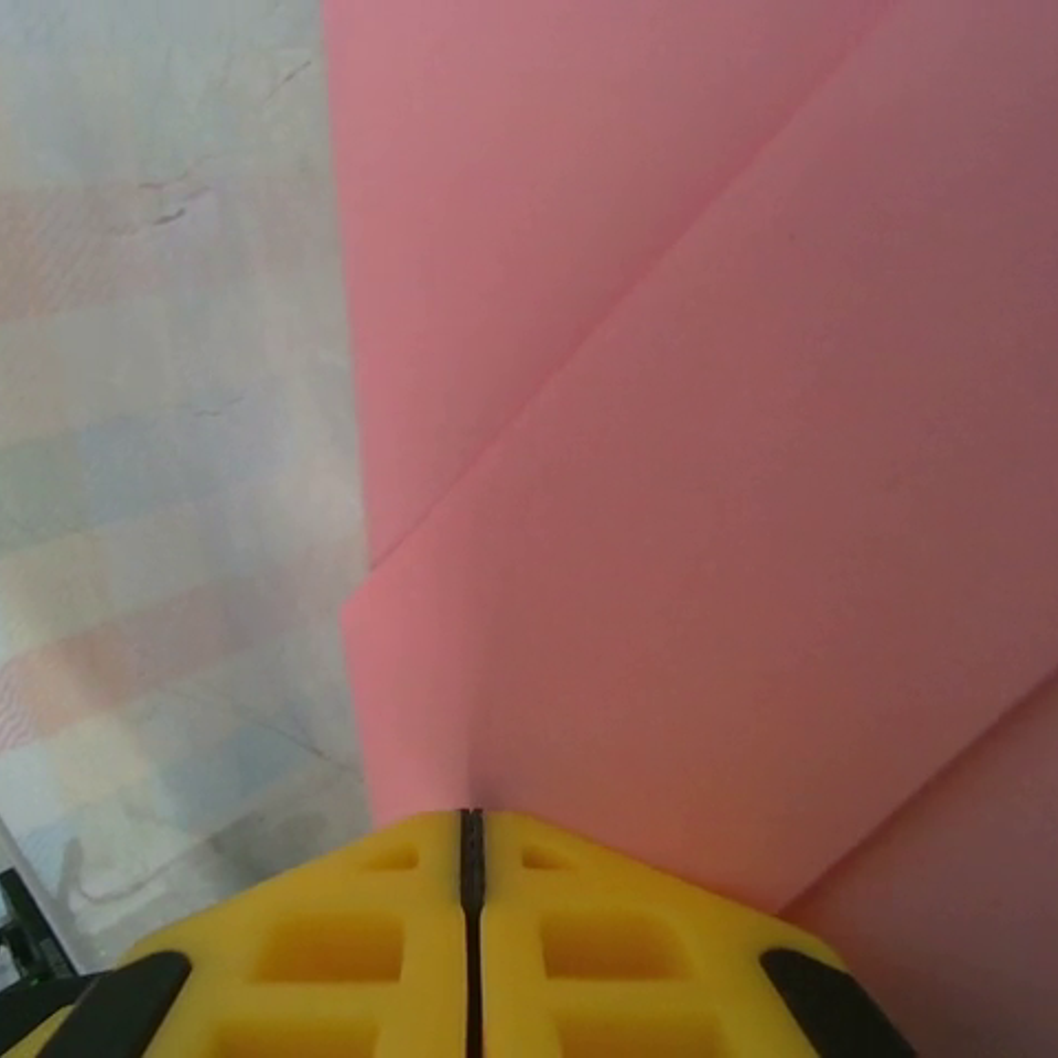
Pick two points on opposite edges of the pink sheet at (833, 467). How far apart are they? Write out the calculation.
True size ~ 3.7 cm
Edge pixels: (640, 284), (1047, 671)
Size in pixels = sqrt((1047 - 640)**2 + (671 - 284)**2) = 562 px
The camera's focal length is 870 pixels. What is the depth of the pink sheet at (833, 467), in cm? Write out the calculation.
Depth = focal length * true size / size in pixels = 870 * 3.7 / 562 = 5.7 cm
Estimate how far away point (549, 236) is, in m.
0.070
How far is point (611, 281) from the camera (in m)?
0.067
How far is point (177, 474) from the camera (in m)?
0.143
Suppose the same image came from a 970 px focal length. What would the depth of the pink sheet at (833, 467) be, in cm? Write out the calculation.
Depth = focal length * true size / size in pixels = 970 * 3.7 / 562 = 6.4 cm
